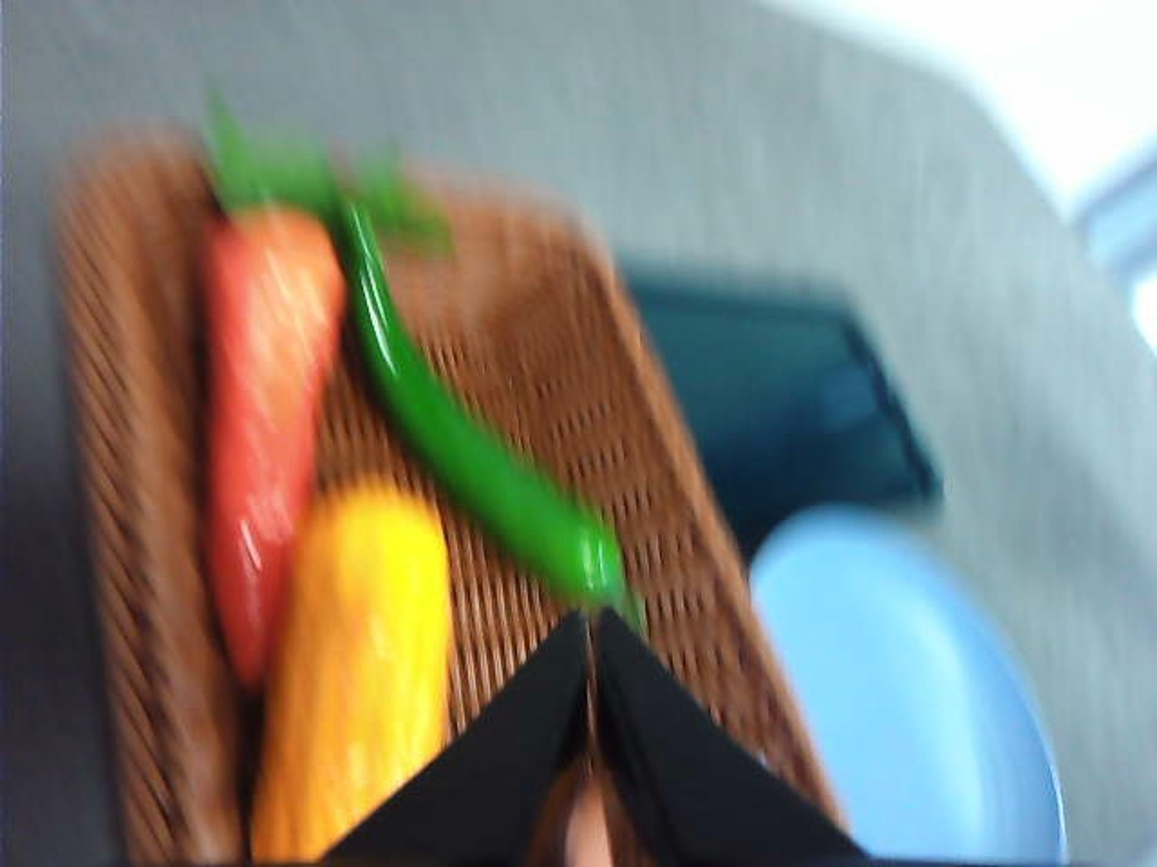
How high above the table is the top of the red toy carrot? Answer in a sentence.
Its top is 2.8 inches up.
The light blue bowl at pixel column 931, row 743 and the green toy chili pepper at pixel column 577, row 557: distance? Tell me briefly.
Around 9.3 inches.
